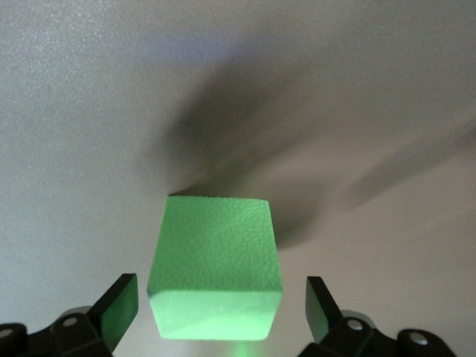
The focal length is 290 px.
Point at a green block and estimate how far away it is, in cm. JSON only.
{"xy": [216, 289], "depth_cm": 12.7}
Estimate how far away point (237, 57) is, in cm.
11.8
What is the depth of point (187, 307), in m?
0.135
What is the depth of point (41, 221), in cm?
17.9
